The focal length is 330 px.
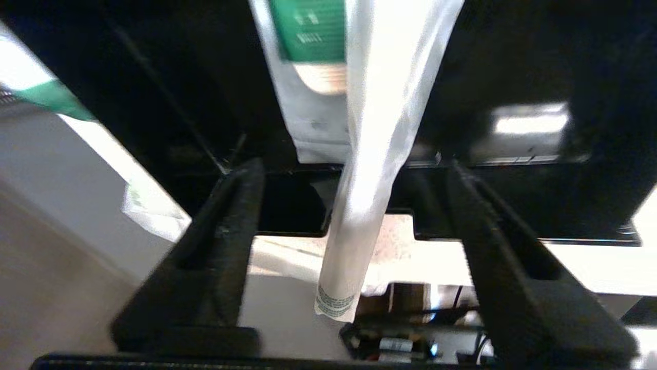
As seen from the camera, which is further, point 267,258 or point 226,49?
point 267,258

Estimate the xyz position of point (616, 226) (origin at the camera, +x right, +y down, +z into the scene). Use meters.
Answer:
(0.110, 0.015, 0.128)

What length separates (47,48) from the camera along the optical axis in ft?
0.41

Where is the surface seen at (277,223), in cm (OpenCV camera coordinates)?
(-2.8, 1.9, 17.7)

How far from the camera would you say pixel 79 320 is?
1.10 m

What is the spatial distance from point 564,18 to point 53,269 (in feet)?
4.53

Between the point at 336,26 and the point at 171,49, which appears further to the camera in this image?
the point at 171,49

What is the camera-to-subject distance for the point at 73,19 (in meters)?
0.13

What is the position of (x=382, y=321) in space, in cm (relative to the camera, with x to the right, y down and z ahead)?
(6.5, 17.2, 42.3)

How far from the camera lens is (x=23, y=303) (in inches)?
38.15

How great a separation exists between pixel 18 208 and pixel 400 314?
116.8cm

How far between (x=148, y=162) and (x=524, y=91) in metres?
0.17

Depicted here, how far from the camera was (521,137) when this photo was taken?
15.4 centimetres

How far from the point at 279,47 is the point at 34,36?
0.296ft

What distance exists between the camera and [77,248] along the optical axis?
1.11m

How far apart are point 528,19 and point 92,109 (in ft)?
0.58

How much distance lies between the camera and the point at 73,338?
1076mm

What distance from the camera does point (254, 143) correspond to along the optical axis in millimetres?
187

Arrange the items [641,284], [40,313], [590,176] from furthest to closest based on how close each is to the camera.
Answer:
1. [40,313]
2. [641,284]
3. [590,176]

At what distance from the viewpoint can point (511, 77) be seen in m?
0.14

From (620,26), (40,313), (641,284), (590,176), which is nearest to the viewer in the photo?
(620,26)

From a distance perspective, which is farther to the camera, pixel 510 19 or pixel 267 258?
pixel 267 258

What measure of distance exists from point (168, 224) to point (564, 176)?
0.759 ft
